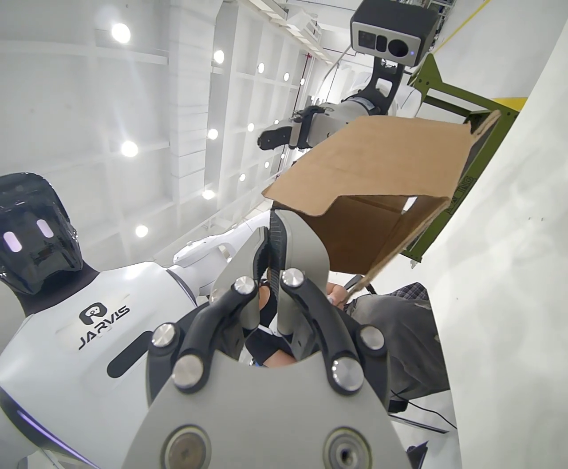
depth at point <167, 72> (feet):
11.2
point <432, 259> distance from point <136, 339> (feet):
2.0
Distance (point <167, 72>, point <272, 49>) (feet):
9.0
